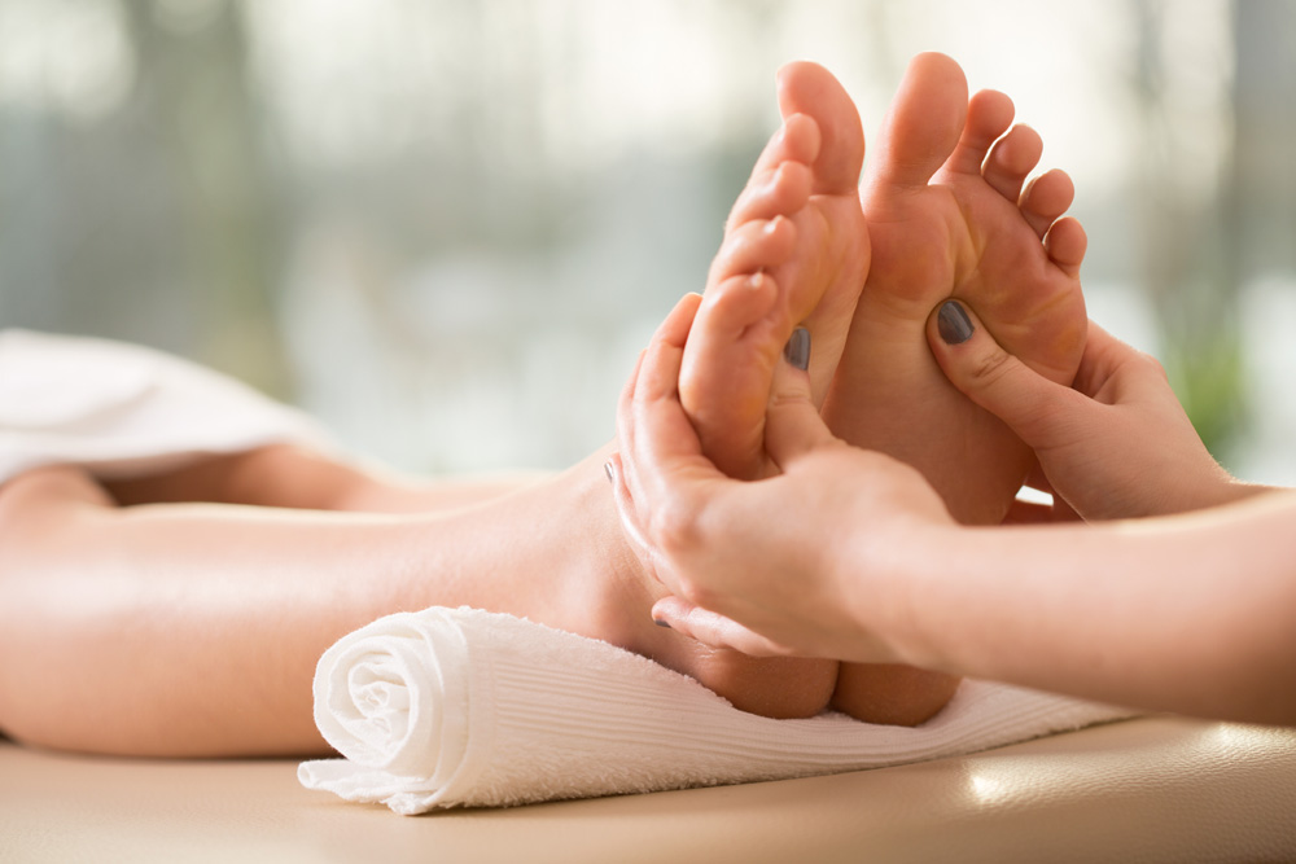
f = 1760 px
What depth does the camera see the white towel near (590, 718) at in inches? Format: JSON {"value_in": 24.8}
